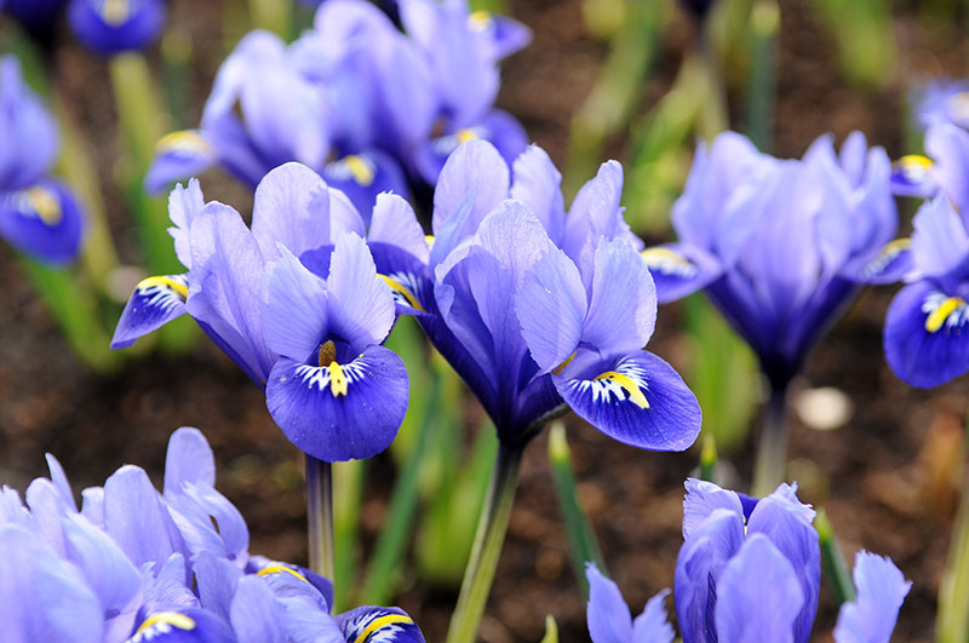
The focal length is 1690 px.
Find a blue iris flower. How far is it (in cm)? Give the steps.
Position in the image: (543, 300)
Edges: (441, 172), (664, 448)
Span in pixels = √((664 - 441)² + (448 - 172)²) = 355 px
Actual span ≈ 6.1 cm
Distance = focal length × actual span / span in pixels = 1690 × 6.1 / 355 = 29.0 cm
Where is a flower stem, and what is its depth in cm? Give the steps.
Position in the image: (320, 516)
Edges: (315, 458), (325, 577)
Span in pixels = √((325 - 315)² + (577 - 458)²) = 119 px
Actual span ≈ 2.2 cm
Distance = focal length × actual span / span in pixels = 1690 × 2.2 / 119 = 31.2 cm
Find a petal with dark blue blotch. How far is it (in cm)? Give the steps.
Position in the image: (636, 402)
Edges: (552, 378), (700, 420)
Span in pixels = √((700 - 552)² + (420 - 378)²) = 154 px
Actual span ≈ 2.6 cm
Distance = focal length × actual span / span in pixels = 1690 × 2.6 / 154 = 28.5 cm
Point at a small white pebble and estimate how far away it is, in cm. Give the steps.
Position in the image: (824, 408)
Edges: (795, 405), (853, 411)
Span in pixels = √((853 - 795)² + (411 - 405)²) = 58 px
Actual span ≈ 1.9 cm
Distance = focal length × actual span / span in pixels = 1690 × 1.9 / 58 = 55.4 cm
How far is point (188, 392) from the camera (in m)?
0.561
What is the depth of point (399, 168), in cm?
42.6
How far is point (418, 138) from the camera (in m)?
0.419
